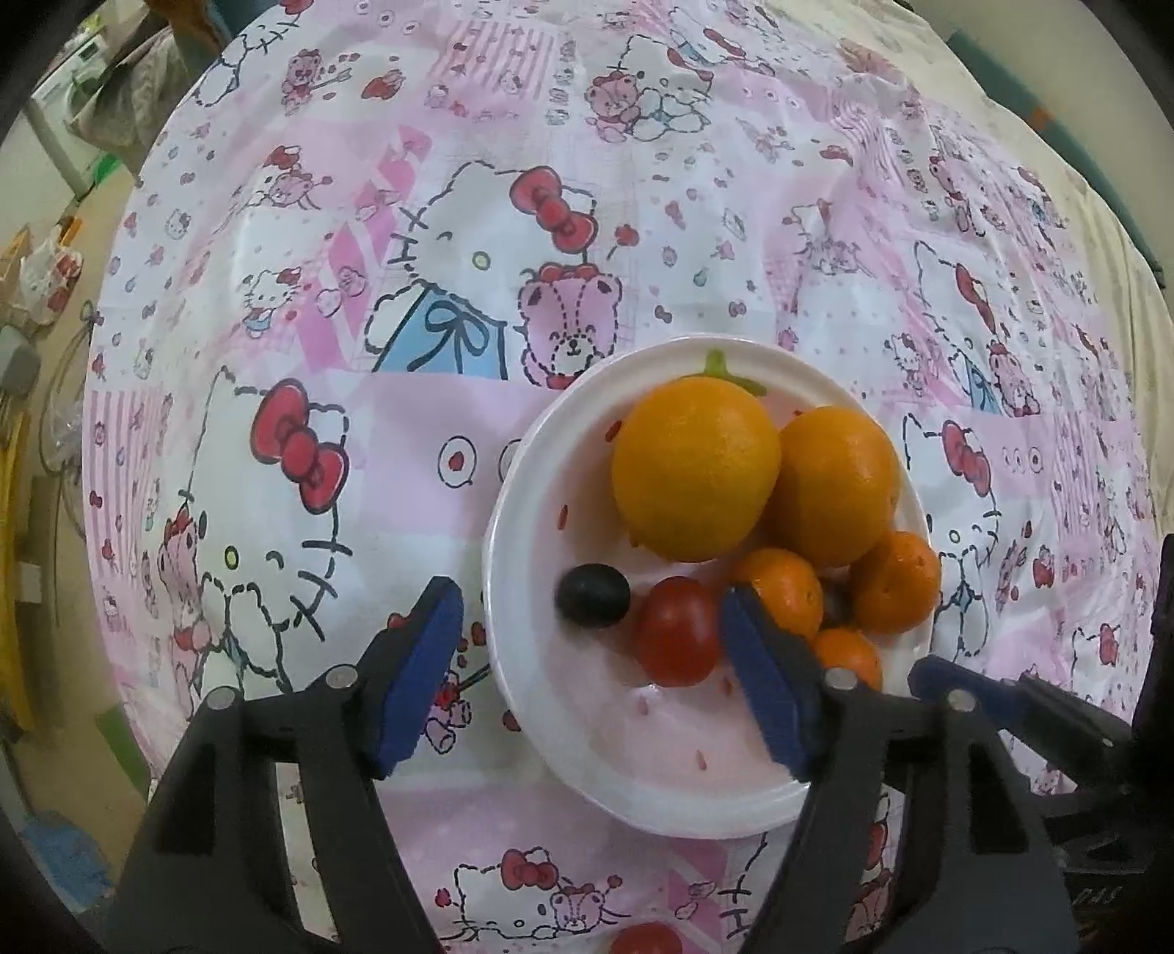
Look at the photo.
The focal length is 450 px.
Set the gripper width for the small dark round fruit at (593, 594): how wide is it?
2.6 centimetres.
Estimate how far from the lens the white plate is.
14.0 centimetres.
